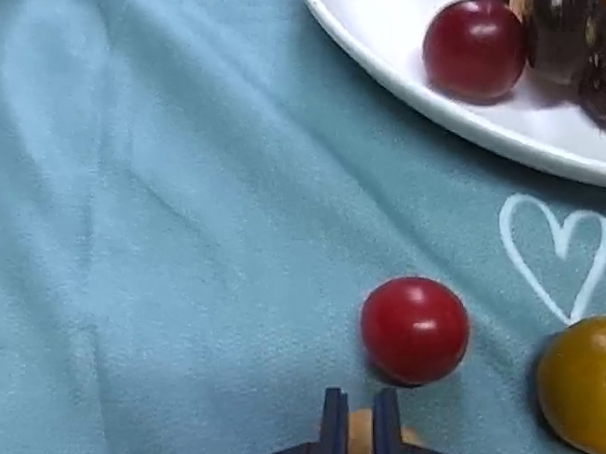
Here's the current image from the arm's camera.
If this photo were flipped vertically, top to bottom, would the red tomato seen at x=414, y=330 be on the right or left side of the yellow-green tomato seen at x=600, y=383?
left
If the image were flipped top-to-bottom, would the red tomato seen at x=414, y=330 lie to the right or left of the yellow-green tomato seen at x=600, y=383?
left
